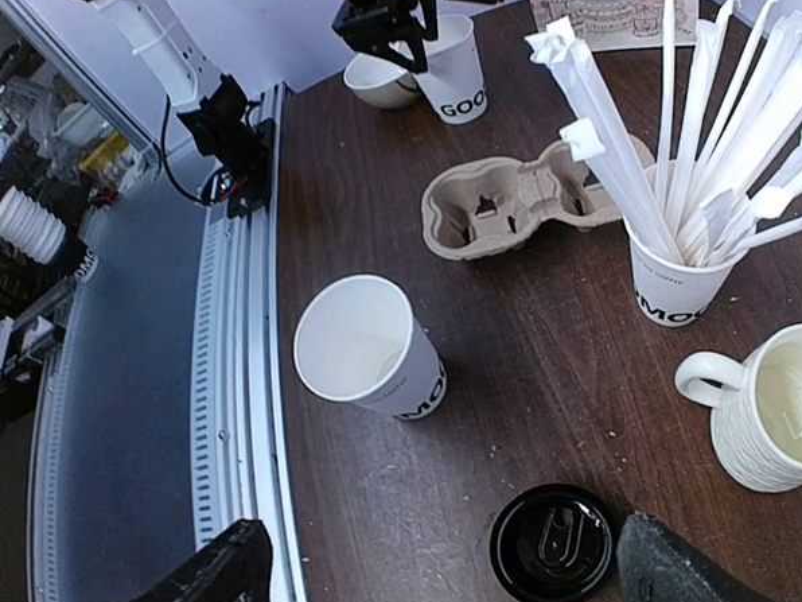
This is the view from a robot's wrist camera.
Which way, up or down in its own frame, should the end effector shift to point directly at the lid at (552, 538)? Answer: To aim directly at the lid at (552, 538), the end effector must shift, in its own frame, down.
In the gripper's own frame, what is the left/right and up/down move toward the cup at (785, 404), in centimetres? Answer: You'd move 25.6 centimetres to the right and 8.6 centimetres down.
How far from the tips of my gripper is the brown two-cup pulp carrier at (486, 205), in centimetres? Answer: 37.7 centimetres, roughly.
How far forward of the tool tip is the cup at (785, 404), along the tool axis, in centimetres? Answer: The cup at (785, 404): 15.3 centimetres.
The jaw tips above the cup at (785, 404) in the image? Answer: No.
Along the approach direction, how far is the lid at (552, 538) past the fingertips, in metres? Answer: 0.134 metres along the approach axis.
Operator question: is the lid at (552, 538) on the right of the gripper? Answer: Yes
